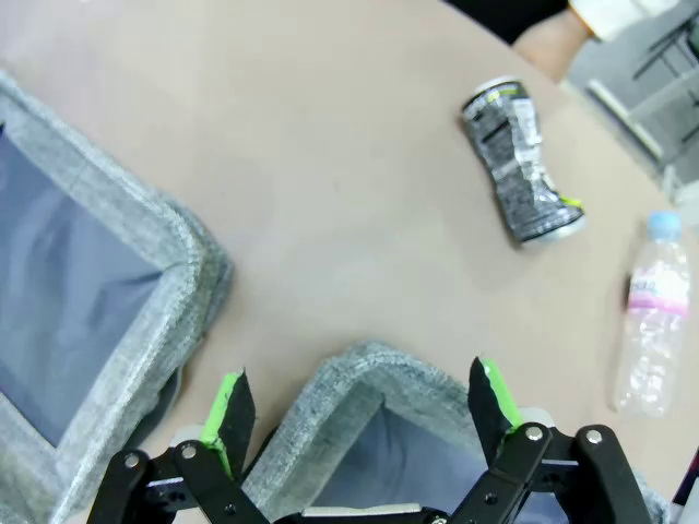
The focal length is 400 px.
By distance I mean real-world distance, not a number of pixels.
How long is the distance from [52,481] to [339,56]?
0.38 metres

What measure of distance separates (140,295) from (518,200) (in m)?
0.25

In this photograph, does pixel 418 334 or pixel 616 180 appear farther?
pixel 616 180

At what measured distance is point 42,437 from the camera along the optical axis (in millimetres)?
205

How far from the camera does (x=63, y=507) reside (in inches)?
5.55

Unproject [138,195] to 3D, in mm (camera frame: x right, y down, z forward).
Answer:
(-97, -35, 166)

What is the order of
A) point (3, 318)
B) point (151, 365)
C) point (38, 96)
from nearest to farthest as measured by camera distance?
1. point (151, 365)
2. point (3, 318)
3. point (38, 96)

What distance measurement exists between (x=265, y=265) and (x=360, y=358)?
0.10m

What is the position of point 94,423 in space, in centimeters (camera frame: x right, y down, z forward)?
(-16.1, 9.7, 20.6)

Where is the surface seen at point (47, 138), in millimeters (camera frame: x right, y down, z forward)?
(-221, -99, 223)

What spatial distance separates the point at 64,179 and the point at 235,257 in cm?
14.2

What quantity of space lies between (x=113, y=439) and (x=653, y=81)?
6.223ft

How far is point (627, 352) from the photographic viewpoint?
26.6 centimetres

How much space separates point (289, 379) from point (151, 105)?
0.22m

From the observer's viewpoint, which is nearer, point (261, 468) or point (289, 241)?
point (261, 468)

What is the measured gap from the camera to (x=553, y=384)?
26.3cm

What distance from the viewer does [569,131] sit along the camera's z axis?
0.967 ft

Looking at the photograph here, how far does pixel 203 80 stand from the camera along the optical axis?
0.26 metres

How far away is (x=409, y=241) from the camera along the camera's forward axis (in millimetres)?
262

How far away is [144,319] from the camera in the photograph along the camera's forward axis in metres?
0.23

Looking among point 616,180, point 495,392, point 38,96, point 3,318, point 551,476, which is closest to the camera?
point 551,476

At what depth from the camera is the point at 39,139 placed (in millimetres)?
223
